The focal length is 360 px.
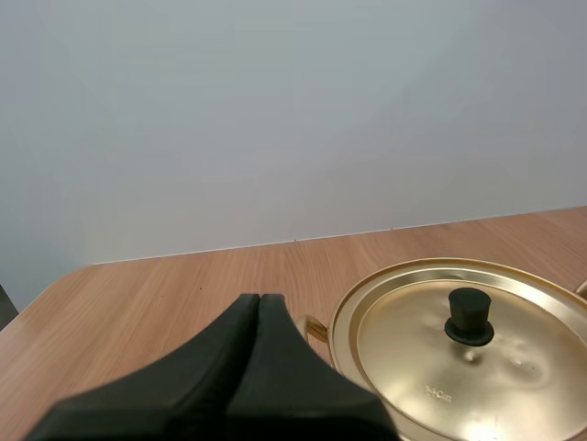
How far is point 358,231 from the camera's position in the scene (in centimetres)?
51.2

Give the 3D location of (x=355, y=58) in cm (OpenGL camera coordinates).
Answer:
(6.5, 18.9, -41.6)

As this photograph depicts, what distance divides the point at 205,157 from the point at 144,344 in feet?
0.77

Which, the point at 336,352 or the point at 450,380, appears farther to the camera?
the point at 336,352

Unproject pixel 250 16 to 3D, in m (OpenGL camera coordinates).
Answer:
(-0.055, 0.225, -0.393)

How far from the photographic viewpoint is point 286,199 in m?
0.49

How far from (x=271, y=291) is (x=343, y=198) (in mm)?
166

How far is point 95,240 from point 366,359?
444 millimetres

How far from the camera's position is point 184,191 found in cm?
48.0

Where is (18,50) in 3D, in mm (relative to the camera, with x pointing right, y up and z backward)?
(-316, 191, -398)

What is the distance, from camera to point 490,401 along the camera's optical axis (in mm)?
179

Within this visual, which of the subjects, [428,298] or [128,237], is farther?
[128,237]

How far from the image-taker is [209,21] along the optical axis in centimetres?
39.3

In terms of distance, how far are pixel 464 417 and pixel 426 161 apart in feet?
1.16

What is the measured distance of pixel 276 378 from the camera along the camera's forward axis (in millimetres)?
64

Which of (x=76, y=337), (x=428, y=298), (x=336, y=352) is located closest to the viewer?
(x=336, y=352)

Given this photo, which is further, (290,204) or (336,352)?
(290,204)

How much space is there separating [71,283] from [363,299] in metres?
0.41

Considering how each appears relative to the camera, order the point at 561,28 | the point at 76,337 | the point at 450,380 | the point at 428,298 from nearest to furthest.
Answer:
the point at 450,380, the point at 428,298, the point at 76,337, the point at 561,28

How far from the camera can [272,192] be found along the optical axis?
0.48 metres

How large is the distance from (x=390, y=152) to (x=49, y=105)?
424 mm

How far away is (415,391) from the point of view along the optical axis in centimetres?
19.2

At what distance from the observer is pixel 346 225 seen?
0.51 meters
